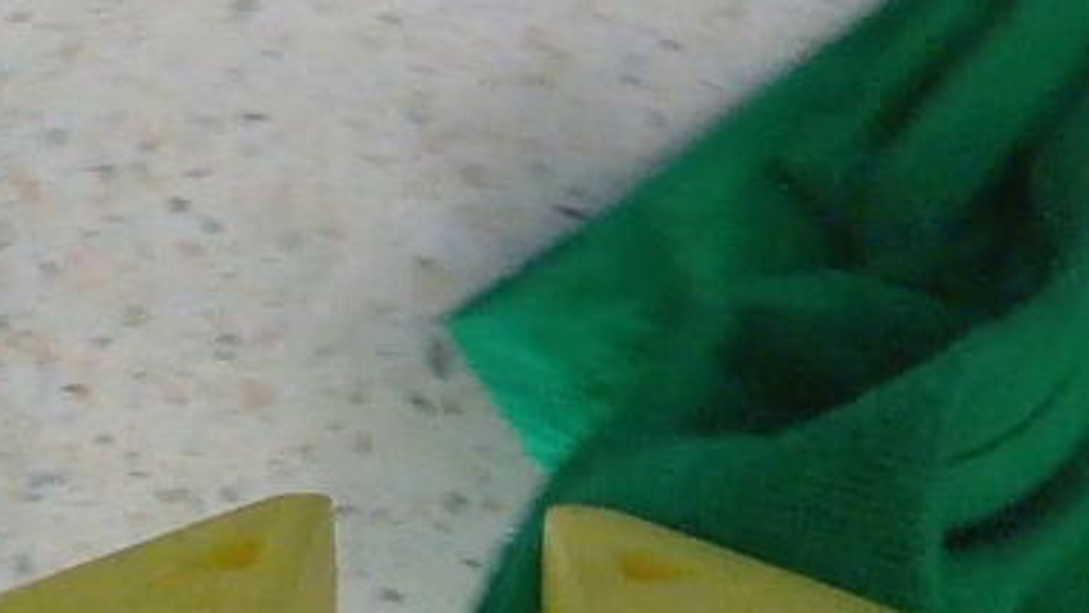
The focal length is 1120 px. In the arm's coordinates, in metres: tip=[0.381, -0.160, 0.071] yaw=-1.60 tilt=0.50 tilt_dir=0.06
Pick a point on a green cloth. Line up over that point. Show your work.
Green cloth: pixel (1067, 485)
Going straight down, the gripper lands at: (459, 419)
Error right in the picture: about 0.071 m
Error up in the picture: about -0.003 m
Picture right, in the arm's axes = (cos(yaw), sin(yaw)) = (cos(-1.60), sin(-1.60)) = (-0.029, -1.000)
Picture up, in the arm's axes = (-sin(yaw), cos(yaw)) = (1.000, -0.029)
Move = error right * picture right + error up * picture up = 0.071 * (-0.029, -1.000) + (-0.003) * (1.000, -0.029) = (-0.005, -0.071) m
Goal = tip + move = (0.381, -0.160) + (-0.005, -0.071) = (0.376, -0.231) m
Length of the move = sqrt((-0.005)^2 + (-0.071)^2) = 0.071 m
Already lined up (within 0.02 m)? 0.071 >= 0.02, so no
